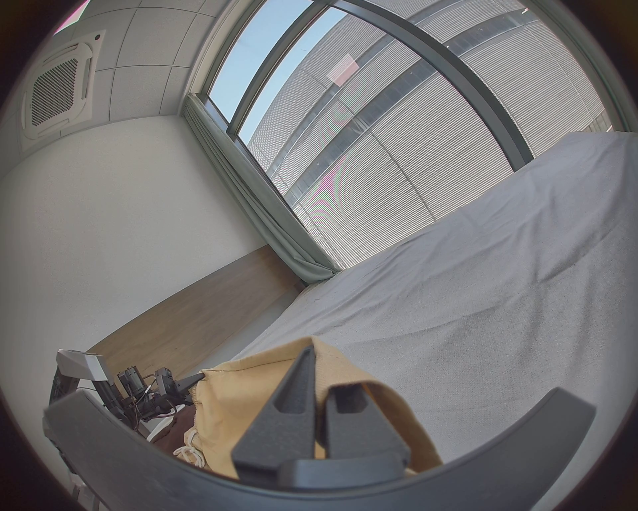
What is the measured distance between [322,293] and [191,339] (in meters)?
0.764

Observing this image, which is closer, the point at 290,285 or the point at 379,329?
the point at 379,329

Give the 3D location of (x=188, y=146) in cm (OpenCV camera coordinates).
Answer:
(-129.7, -108.5, 128.4)

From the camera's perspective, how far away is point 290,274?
4.475 ft

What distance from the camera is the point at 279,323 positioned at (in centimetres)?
89.3

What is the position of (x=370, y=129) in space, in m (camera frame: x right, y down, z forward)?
(0.298, -0.724, 0.835)

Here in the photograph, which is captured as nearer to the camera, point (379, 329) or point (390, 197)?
point (379, 329)

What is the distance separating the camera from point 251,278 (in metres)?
1.140

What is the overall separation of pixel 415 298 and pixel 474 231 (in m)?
0.293

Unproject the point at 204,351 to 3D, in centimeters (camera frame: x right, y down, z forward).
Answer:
(-61.2, 51.6, 74.7)

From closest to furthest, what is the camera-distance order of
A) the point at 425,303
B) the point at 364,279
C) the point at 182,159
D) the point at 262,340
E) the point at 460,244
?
the point at 425,303
the point at 460,244
the point at 364,279
the point at 262,340
the point at 182,159

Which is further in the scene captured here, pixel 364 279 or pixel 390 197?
pixel 390 197

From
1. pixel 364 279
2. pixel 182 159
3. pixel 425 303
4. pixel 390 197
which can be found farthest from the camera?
pixel 182 159

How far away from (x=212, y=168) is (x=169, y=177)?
0.431 m

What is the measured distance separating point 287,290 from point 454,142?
1.416 meters

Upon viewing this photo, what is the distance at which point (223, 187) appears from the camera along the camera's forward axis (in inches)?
54.59

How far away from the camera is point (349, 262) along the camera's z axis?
1209 mm

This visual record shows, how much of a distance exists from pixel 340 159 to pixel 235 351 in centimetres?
131.8

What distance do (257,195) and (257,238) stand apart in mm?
369

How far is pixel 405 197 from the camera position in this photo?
88.7 cm

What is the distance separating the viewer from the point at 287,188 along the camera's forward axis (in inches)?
49.37

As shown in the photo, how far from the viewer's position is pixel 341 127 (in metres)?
0.909

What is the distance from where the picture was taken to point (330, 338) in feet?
1.457
